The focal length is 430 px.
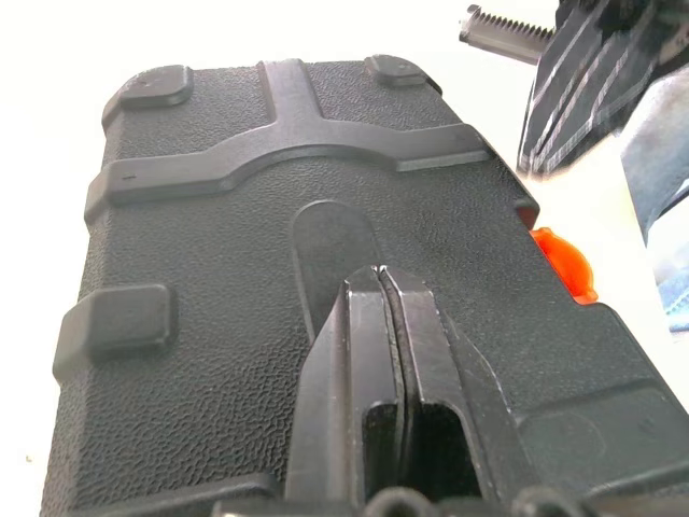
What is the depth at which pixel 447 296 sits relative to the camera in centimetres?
11.2

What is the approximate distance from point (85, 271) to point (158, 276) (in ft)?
0.079

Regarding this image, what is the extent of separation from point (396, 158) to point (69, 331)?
10.6 centimetres

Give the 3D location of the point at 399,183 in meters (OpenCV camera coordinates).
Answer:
(0.018, -0.025, 0.138)

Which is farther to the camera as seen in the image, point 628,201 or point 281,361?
point 628,201

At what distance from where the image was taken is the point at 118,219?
124mm

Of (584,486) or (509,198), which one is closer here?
(584,486)

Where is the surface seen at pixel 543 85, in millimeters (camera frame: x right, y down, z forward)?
(57, -50, 120)

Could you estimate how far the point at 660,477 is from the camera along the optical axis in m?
0.088

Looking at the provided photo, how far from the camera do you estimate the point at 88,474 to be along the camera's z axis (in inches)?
3.28

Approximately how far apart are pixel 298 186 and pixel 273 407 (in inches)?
2.73

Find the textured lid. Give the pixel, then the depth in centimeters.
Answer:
[216, 215], 12.5 centimeters

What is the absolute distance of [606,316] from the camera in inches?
4.40

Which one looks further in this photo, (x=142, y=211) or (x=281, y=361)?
(x=142, y=211)

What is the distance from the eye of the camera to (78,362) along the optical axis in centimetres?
9.7

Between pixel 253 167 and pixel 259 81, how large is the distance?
5.6 centimetres

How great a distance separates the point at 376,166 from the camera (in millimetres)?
142

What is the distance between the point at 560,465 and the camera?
8.7 centimetres
